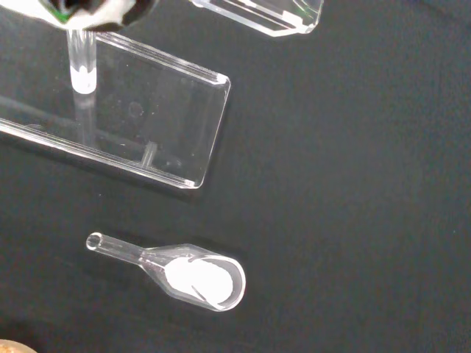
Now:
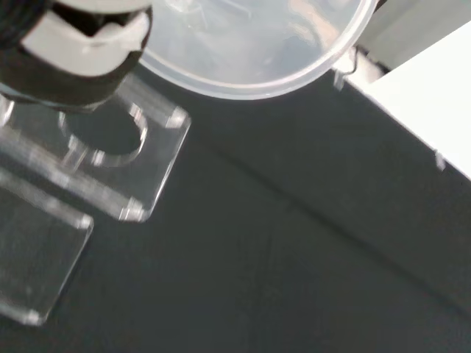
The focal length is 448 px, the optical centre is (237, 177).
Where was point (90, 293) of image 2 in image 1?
[243, 153]
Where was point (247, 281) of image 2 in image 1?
[420, 123]
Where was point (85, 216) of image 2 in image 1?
[221, 69]
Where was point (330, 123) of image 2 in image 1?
out of view
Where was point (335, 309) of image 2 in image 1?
out of view
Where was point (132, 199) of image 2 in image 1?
[285, 11]
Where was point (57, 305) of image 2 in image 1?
[211, 168]
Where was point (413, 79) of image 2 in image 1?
out of view
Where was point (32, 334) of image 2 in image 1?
[192, 200]
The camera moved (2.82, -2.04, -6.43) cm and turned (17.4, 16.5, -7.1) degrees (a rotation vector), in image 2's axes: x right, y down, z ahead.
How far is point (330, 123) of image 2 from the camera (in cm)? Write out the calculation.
In image 1: out of view, so can't triangulate
Estimated depth ≈ 74.7 cm
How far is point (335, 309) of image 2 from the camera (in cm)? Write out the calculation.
In image 1: out of view, so can't triangulate
Estimated depth ≈ 55.6 cm
